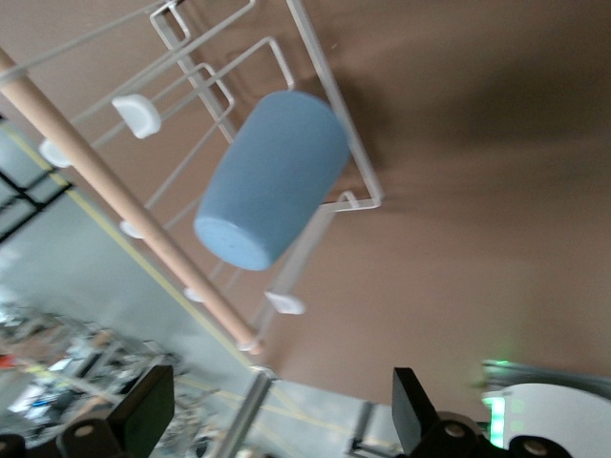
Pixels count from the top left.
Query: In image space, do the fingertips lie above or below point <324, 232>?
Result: In the picture, the fingertips are below point <324, 232>.
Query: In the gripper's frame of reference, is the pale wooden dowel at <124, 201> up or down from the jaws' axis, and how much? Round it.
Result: The gripper's vertical error to the pale wooden dowel at <124, 201>, expressed in its own frame, is 8 centimeters up.
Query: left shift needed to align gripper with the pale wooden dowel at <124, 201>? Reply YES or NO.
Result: YES.
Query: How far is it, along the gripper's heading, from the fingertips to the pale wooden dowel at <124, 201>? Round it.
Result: About 5 centimeters along the axis.
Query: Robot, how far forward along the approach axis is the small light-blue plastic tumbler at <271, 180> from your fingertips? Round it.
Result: 6 centimeters ahead.
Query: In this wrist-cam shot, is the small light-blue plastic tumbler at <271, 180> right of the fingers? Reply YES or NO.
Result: NO.
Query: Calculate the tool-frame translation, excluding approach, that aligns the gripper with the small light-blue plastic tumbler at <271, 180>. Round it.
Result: It's 1 centimeter to the left and 9 centimeters up in the gripper's frame.
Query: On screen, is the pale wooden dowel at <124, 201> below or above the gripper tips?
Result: In the picture, the pale wooden dowel at <124, 201> is above the gripper tips.
